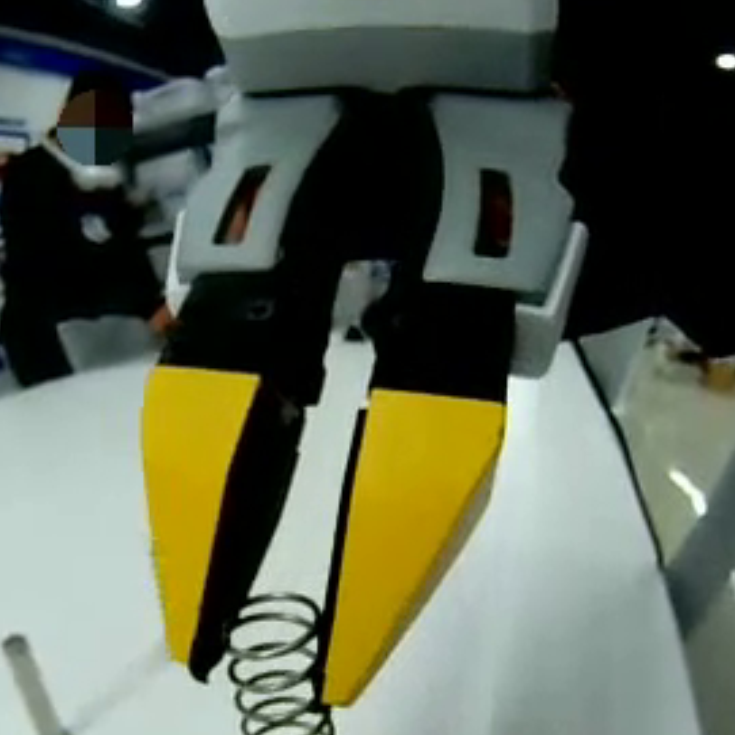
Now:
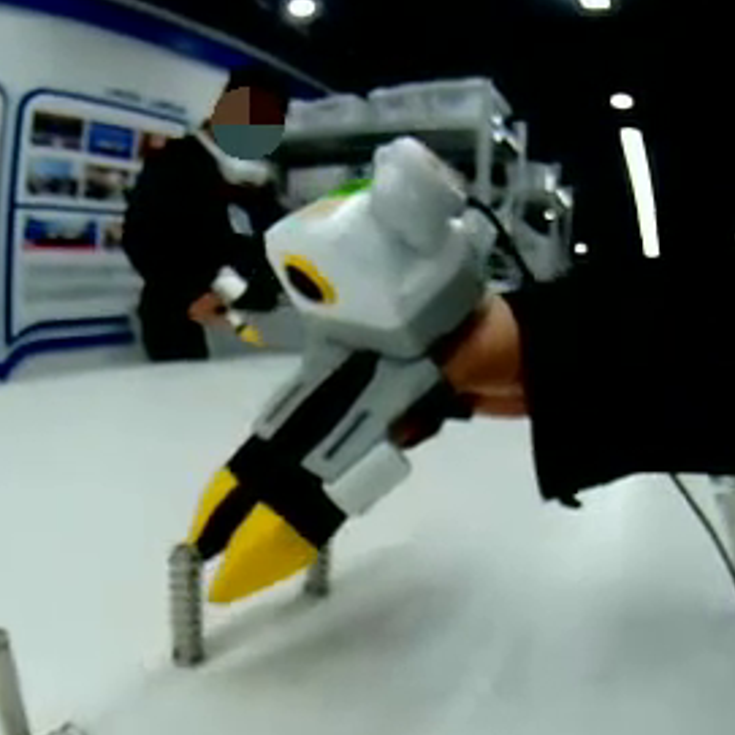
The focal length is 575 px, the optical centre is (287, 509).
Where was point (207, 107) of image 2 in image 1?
[50, 116]
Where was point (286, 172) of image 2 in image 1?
[133, 168]
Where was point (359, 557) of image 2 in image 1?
hidden
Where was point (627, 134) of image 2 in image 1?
hidden
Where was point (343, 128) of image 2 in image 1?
[181, 113]
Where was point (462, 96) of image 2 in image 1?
hidden
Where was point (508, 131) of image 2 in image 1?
hidden
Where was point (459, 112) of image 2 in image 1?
hidden
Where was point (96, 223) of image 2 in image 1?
out of view
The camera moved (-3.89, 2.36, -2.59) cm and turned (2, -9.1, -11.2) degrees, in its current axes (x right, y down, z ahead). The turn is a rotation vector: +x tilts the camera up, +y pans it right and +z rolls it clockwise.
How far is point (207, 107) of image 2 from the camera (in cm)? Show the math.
Match in image 1: (50, 116)
Lens distortion: too large to triangulate
Estimated depth ~ 243.4 cm
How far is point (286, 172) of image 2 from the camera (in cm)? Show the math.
Match in image 1: (133, 168)
Lens distortion: too large to triangulate
Estimated depth ~ 302.5 cm
